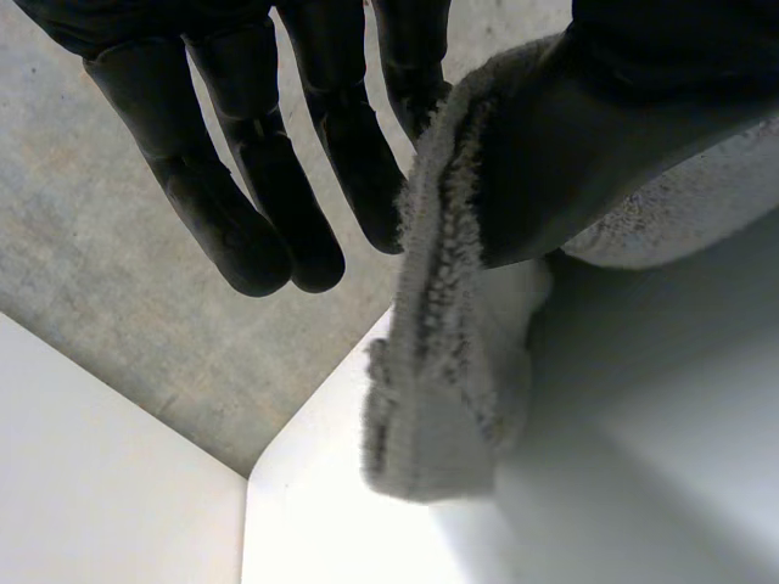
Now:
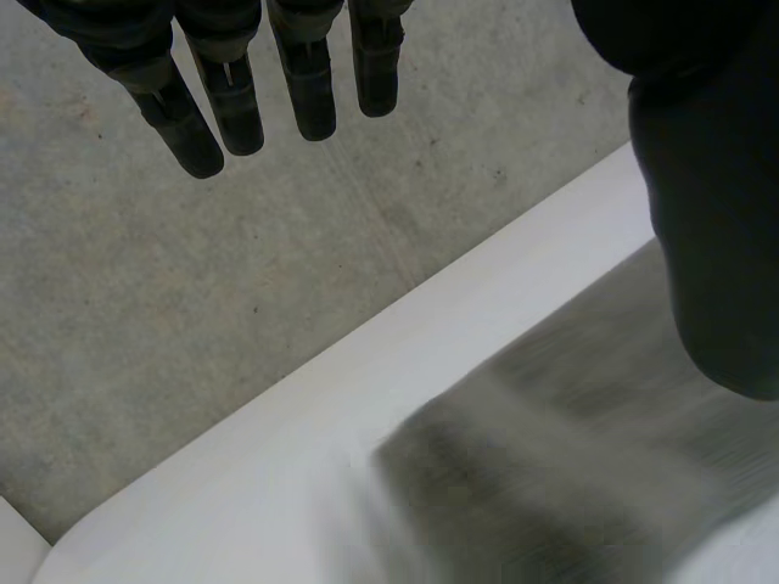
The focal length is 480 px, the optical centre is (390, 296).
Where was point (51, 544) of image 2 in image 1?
[246, 477]
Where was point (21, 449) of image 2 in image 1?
[194, 402]
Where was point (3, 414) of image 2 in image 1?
[170, 374]
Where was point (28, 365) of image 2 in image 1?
[177, 326]
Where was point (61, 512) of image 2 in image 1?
[243, 451]
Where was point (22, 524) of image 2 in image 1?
[217, 464]
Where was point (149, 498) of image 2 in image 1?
[320, 419]
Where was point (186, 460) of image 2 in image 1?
[341, 381]
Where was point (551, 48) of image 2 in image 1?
out of view
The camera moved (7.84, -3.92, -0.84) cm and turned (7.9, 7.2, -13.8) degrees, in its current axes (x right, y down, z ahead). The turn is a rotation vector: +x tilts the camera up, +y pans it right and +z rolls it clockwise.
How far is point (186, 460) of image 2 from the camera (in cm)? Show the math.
Match in image 1: (341, 381)
Lens distortion: small
Corrected for the turn = (341, 381) rotated by (-7.9, -7.2, 13.8) degrees = (248, 431)
Parallax in x = 248 - 186 = 62 px
Pixels from centre = 248 - 390 = -142 px
Depth = (focal length * move right - pixels from centre * move ahead) / parallax = (480 * 7.84 - (-142) * (-0.84)) / 62 = (3763.2 - 119.28) / 62 = 3643.92 / 62 = 58.8 cm
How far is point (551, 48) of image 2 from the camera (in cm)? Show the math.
Match in image 1: out of view, so can't triangulate
Depth: about 75.8 cm
